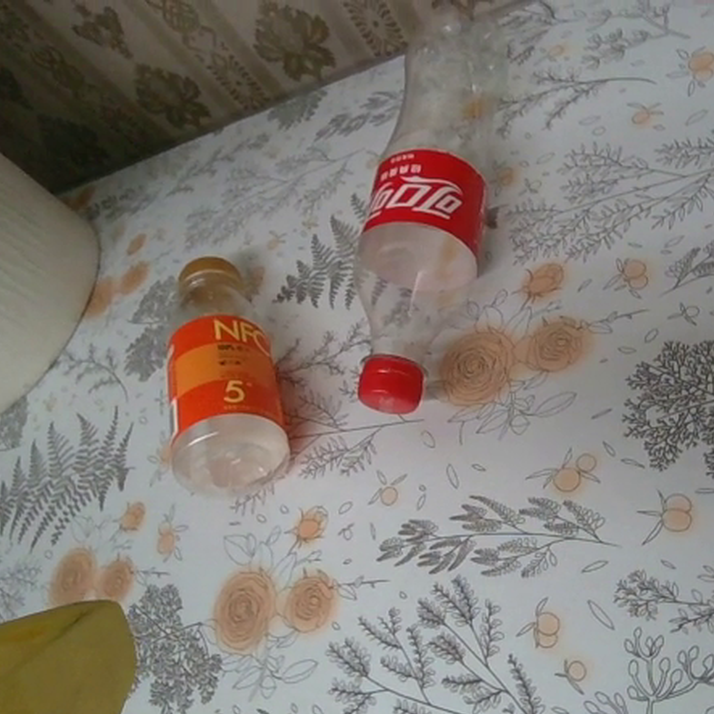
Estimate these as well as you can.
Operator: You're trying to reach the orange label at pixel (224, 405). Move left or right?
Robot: left
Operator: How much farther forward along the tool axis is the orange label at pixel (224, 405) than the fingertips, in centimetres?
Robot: 20.9
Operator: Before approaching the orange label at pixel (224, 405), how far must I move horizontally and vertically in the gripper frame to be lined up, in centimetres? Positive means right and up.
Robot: -10.3, -6.8
